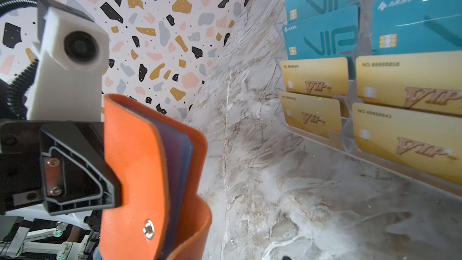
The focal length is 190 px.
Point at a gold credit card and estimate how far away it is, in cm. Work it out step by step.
Position in the image: (438, 82)
Edges: (427, 52), (427, 110)
Apparent size = 110 - 52 = 58 px
True size ≈ 3.5 cm
Depth = focal length · true size / apparent size = 190 · 3.5 / 58 = 11.5 cm
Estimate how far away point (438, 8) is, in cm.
10.9
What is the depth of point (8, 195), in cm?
14.0
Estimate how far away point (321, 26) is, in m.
0.174
